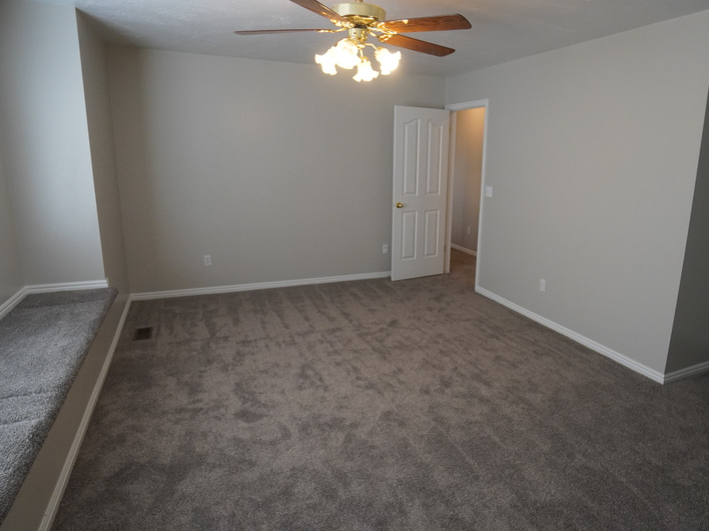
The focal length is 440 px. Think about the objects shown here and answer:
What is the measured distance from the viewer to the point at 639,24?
8.71 ft

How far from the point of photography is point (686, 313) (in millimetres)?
2746

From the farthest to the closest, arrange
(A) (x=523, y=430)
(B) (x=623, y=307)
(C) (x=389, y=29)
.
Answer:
1. (B) (x=623, y=307)
2. (A) (x=523, y=430)
3. (C) (x=389, y=29)

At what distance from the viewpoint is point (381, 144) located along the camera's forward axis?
511cm

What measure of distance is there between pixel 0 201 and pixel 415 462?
290cm

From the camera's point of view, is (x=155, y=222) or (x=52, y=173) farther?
(x=155, y=222)

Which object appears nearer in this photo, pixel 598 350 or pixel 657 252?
pixel 657 252

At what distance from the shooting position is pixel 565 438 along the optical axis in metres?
2.35

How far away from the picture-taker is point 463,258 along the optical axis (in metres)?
6.40

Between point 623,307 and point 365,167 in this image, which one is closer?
point 623,307

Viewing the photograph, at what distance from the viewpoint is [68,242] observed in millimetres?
3309

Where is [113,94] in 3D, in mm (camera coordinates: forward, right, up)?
(4264, -2144, 1563)

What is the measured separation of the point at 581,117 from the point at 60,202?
3.82m

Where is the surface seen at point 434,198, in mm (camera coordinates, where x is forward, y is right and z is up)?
(5308, 1001, 828)

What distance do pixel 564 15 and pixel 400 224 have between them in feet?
9.62

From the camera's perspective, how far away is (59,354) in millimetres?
2411

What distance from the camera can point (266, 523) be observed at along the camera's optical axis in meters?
1.96

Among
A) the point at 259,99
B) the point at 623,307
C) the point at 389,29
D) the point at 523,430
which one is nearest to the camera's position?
the point at 389,29

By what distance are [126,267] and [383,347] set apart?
8.88 ft

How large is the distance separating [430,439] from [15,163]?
10.1ft

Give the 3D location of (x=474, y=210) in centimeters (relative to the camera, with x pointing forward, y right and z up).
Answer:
(660, 187, 85)

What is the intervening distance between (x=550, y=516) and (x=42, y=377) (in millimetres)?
2338

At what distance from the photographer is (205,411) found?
2.79m
